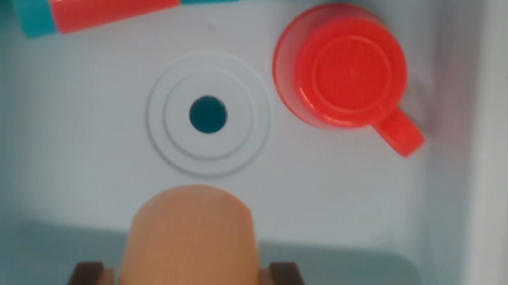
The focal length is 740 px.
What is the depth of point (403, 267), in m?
0.34
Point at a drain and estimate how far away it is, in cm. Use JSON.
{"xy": [209, 107], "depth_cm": 35.3}
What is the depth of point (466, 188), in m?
0.30
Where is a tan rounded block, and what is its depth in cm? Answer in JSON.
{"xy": [190, 268], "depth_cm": 14.0}
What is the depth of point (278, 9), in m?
0.35
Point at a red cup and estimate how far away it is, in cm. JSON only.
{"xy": [339, 64], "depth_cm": 30.4}
